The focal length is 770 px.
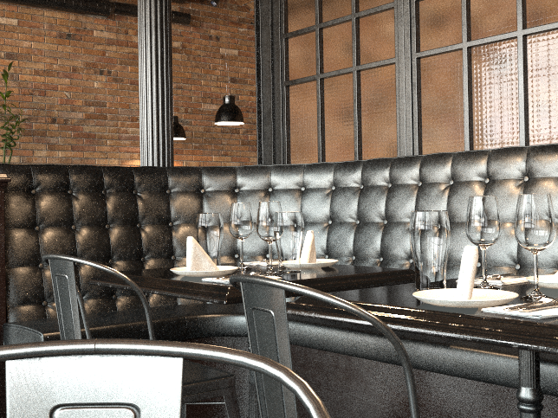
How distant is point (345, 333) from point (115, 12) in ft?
21.3

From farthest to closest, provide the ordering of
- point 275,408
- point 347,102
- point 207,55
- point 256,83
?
1. point 207,55
2. point 256,83
3. point 347,102
4. point 275,408

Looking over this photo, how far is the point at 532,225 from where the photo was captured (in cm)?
175

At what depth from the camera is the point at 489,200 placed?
198cm

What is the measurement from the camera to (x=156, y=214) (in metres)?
3.93

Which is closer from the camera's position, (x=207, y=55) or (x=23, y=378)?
(x=23, y=378)

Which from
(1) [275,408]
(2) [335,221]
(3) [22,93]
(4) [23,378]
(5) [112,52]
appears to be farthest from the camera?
(5) [112,52]

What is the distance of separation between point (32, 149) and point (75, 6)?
1599mm

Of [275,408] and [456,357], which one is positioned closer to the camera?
[275,408]

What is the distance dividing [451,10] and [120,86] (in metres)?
5.62

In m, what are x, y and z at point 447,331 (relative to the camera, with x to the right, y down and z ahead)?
(0.34, 0.25, 1.54)

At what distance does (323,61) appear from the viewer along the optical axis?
15.1ft

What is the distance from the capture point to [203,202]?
402 centimetres

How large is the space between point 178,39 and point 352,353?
7.00 metres

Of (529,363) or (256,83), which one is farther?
(256,83)

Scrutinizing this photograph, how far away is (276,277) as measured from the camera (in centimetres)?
240

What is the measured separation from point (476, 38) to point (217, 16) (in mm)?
6350

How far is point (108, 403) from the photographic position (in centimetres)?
74

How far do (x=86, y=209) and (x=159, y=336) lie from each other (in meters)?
0.78

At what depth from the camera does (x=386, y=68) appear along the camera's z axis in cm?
420

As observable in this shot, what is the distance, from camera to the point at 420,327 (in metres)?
1.59

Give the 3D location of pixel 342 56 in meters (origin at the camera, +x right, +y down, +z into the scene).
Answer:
(0.37, -0.89, 4.47)

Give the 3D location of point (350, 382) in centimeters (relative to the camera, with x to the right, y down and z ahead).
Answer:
(28, 68, 301)
